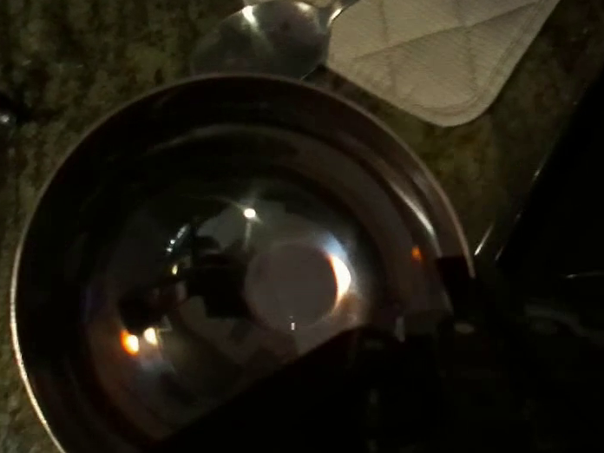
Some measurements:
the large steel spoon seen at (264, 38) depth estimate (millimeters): 447
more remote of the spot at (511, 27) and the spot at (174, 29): spot at (174, 29)
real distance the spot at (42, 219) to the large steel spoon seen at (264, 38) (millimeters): 289
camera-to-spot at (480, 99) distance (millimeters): 407
